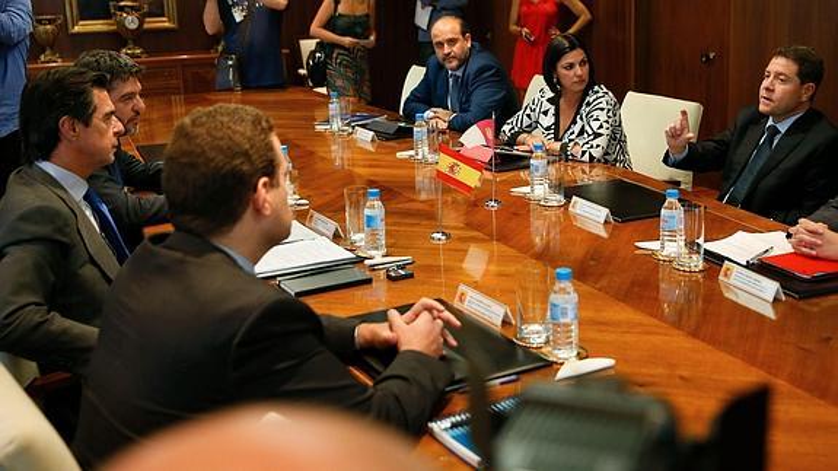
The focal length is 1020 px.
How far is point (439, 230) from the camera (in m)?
2.73
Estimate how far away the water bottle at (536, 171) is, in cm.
317.2
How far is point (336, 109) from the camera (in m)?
4.46
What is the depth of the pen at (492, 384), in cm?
175.8
